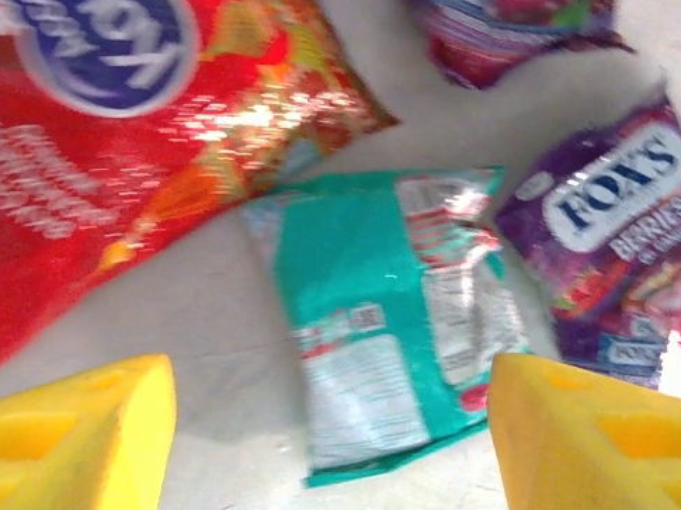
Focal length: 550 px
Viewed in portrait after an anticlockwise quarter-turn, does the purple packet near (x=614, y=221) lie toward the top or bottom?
top

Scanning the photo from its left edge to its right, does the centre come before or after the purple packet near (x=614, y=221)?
before

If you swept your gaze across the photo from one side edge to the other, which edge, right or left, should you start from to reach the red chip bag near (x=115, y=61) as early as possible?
left

